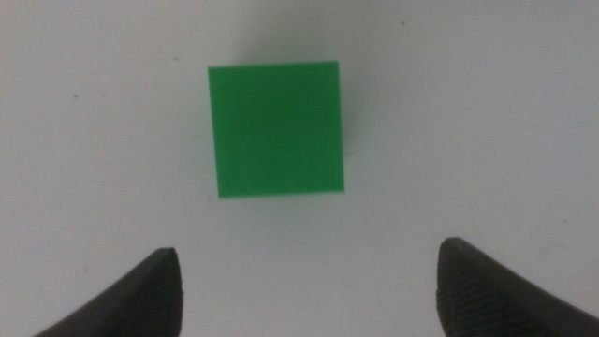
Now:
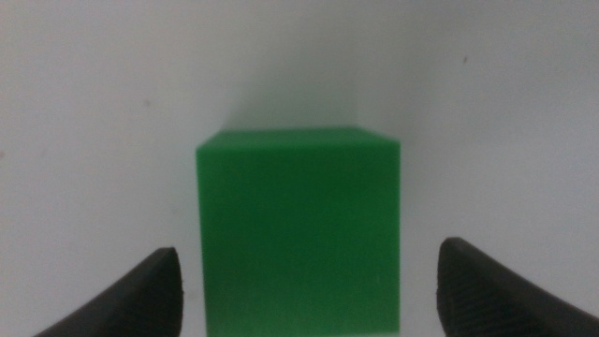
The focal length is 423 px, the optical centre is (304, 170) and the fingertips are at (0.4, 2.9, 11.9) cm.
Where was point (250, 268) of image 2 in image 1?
[242, 145]
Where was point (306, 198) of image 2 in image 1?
[278, 102]
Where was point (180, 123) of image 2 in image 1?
[198, 72]
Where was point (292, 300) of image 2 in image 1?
[271, 169]
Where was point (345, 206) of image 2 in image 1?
[304, 108]
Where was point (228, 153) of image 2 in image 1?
[229, 71]
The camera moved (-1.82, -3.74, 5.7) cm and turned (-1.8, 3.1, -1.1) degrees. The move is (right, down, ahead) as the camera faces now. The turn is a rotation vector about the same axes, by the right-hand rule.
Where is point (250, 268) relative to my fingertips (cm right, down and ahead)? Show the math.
Same point in image 1: (242, 145)
Lens distortion: small
With the camera's turn undone = (242, 145) rotated by (1.8, -3.1, 1.1) degrees = (219, 130)
Shift in y = 130 - 268 = -138 px
Pixels from centre = 130 - 170 = -40 px
Depth = (focal length * move down - pixels from centre * move ahead) / shift = (423 * (-3.74) - (-40) * 5.7) / (-138) = (-1582.02 - (-228)) / (-138) = -1354.02 / (-138) = 9.8 cm
Right of the camera = (x - centre x) * depth / focal length = (250 - 304) * 9.8 / 423 = -1.3 cm
Down from the camera = (y - centre y) * depth / focal length = (268 - 170) * 9.8 / 423 = 2.3 cm
Offset = (right, down, depth) - fingertips = (-1.3, 2.3, 9.8) - (0.4, 2.9, 11.9) = (-1.7, -0.6, -2.1) cm
Is that point where the fingertips would close? maybe
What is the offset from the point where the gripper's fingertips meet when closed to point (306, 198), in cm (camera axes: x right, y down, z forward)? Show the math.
Same point in image 1: (278, 102)
Lens distortion: small
With the camera's turn undone = (278, 102) rotated by (1.8, -3.1, 1.1) degrees = (256, 87)
Shift in y = 87 - 198 = -111 px
Pixels from centre = 87 - 170 = -83 px
Depth = (focal length * move down - pixels from centre * move ahead) / shift = (423 * (-3.74) - (-83) * 5.7) / (-111) = (-1582.02 - (-473.1)) / (-111) = -1108.92 / (-111) = 10.0 cm
Right of the camera = (x - centre x) * depth / focal length = (306 - 304) * 10.0 / 423 = 0.0 cm
Down from the camera = (y - centre y) * depth / focal length = (198 - 170) * 10.0 / 423 = 0.7 cm
Offset = (right, down, depth) - fingertips = (0.0, 0.7, 10.0) - (0.4, 2.9, 11.9) = (-0.4, -2.2, -1.9) cm
Is that point where the fingertips would close? no
